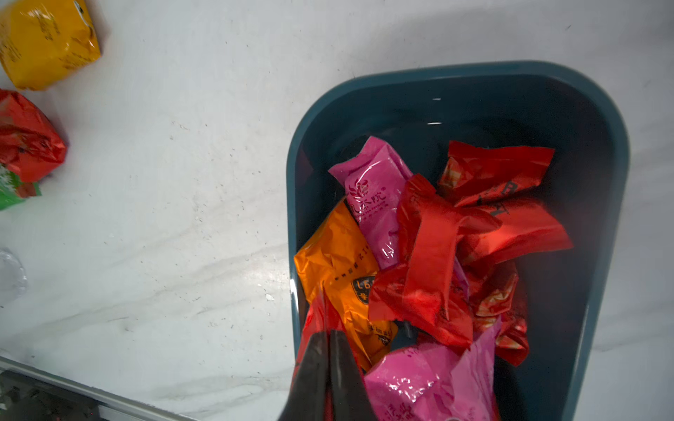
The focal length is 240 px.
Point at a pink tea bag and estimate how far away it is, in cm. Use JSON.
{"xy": [424, 383], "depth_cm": 12.7}
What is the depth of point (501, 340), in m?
0.15
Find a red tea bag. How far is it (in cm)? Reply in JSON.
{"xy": [485, 176], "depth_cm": 14.8}
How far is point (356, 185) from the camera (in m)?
0.16
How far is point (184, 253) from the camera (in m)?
0.25
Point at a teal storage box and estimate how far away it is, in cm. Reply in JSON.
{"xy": [518, 102], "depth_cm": 13.0}
